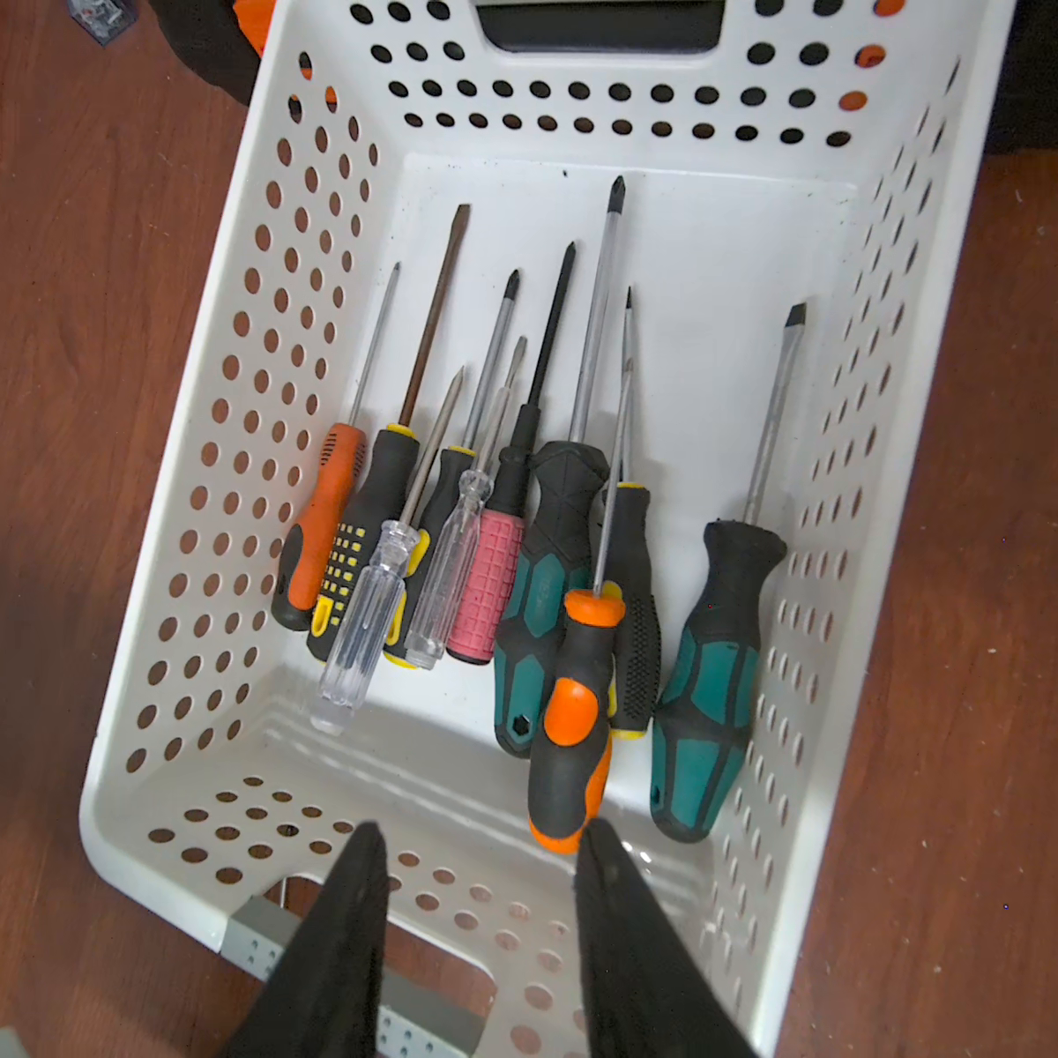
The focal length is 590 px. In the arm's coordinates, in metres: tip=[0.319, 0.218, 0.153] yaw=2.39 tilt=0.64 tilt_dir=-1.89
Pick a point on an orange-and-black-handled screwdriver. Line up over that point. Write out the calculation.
Orange-and-black-handled screwdriver: at (570, 740)
Spot straight below the gripper: (573, 719)
Gap right in the image ≈ 0.000 m
Gap up in the image ≈ -0.006 m
Image right, in the arm's axes = (cos(yaw), sin(yaw)) = (cos(2.39), sin(2.39)) = (-0.731, 0.683)
Image up, in the arm's axes = (-sin(yaw), cos(yaw)) = (-0.683, -0.731)
Move = gap right × image right + gap up × image up = 0.000 × (-0.731, 0.683) + (-0.006) × (-0.683, -0.731) = (0.004, 0.004) m
Goal = tip + move = (0.319, 0.218) + (0.004, 0.004) = (0.323, 0.222) m
Distance to move = √(0.004² + 0.004²) = 0.006 m
Lined up already (within 0.02 m)? 0.006 < 0.02, so yes
